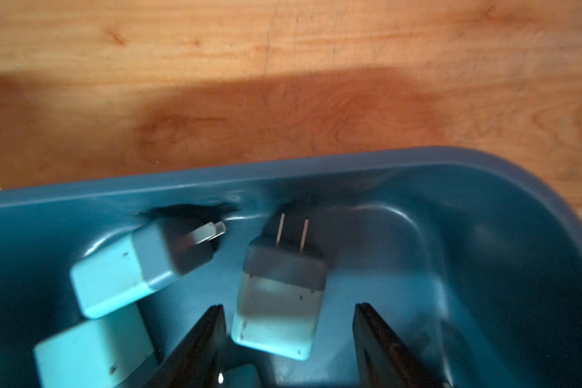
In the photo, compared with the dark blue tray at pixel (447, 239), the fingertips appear lower.
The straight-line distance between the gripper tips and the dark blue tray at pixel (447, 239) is 0.09 m.
